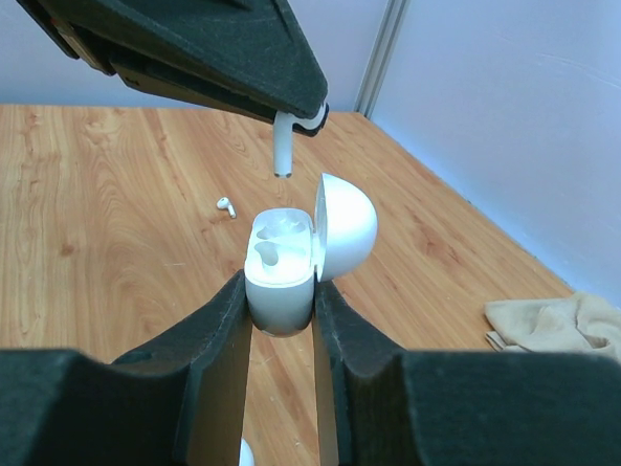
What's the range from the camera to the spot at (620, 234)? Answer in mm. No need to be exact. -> 531
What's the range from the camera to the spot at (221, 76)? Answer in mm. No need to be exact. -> 116
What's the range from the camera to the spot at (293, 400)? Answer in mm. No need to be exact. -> 334
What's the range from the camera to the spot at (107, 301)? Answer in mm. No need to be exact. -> 364
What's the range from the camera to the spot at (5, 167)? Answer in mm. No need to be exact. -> 475
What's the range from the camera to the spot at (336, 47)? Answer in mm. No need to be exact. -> 811
